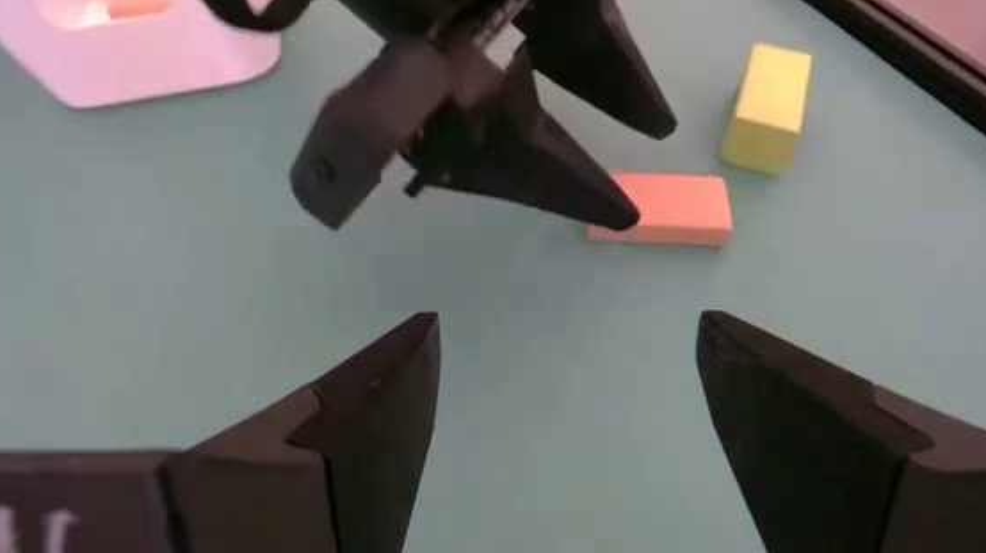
How far away is the yellow block @ 764,132 from the hand's fingertips (cm)? Format: JSON Answer: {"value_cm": 20.0}
What is the lateral distance, with direction, from the gripper tips to the pink bar @ 680,200 (cm)? Format: JSON Count left as positive. Answer: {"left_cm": -6.3}
What is the depth gap between the gripper fingertips and the pink bar @ 680,200, along the approach direction only (cm)? Format: JSON Answer: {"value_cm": 14.6}
